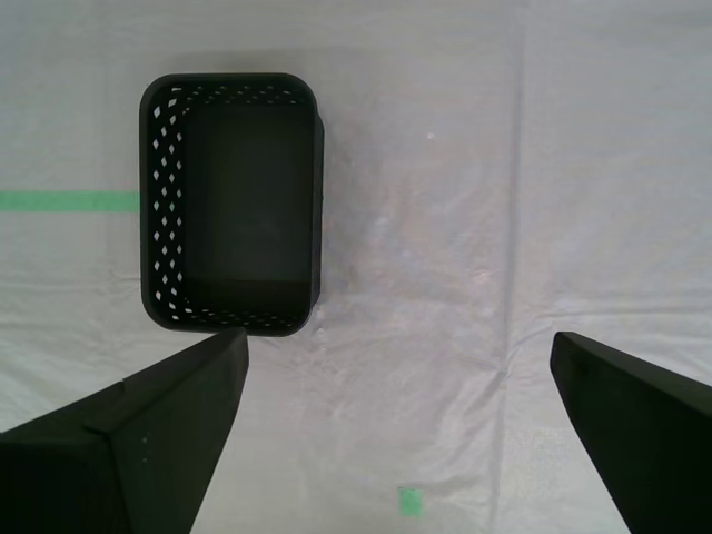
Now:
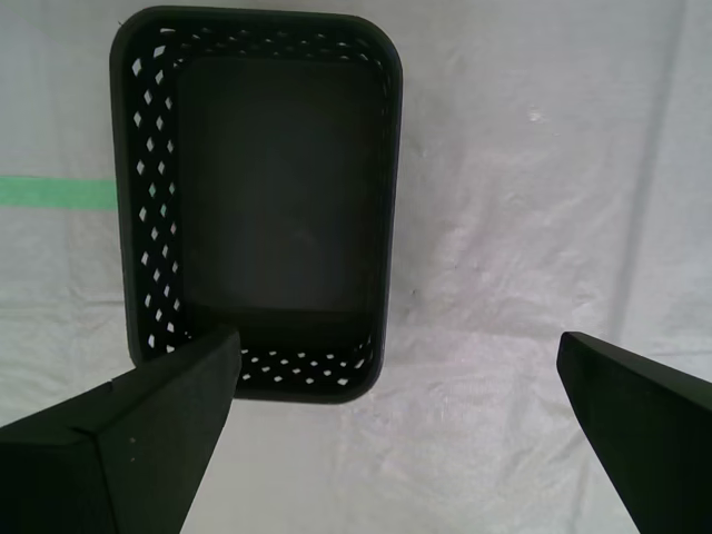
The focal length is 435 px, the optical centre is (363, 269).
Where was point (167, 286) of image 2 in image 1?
[172, 260]
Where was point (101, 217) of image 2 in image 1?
[132, 217]
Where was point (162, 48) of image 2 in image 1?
[174, 100]
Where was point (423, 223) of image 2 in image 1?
[355, 214]
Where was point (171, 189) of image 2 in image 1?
[179, 194]
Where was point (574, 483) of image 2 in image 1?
[492, 427]
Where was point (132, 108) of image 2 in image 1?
[152, 137]
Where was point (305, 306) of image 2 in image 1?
[272, 278]
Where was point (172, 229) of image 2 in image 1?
[178, 222]
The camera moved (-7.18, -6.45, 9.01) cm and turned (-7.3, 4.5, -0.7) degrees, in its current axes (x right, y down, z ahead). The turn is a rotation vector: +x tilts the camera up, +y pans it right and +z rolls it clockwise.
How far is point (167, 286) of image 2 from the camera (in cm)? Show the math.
Match in image 1: (172, 260)
Lens distortion: small
Corrected for the turn = (172, 260) rotated by (7.3, -4.5, 0.7) degrees = (128, 200)
Disparity in y = 200 − 286 = -86 px
Pixels from centre = 200 − 269 = -69 px
Depth = (focal length × move down − pixels from centre × move ahead) ÷ disparity = (435 × (-6.45) − (-69) × 9.01) ÷ (-86) = (-2805.75 − (-621.69)) ÷ (-86) = -2184.06 ÷ (-86) = 25.4 cm
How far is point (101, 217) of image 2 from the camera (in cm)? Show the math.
Match in image 1: (132, 217)
Lens distortion: small
Corrected for the turn = (132, 217) rotated by (7.3, -4.5, 0.7) degrees = (81, 152)
Disparity in y = 152 − 217 = -65 px
Pixels from centre = 152 − 269 = -117 px
Depth = (focal length × move down − pixels from centre × move ahead) ÷ disparity = (435 × (-6.45) − (-117) × 9.01) ÷ (-65) = (-2805.75 − (-1054.17)) ÷ (-65) = -1751.58 ÷ (-65) = 26.9 cm
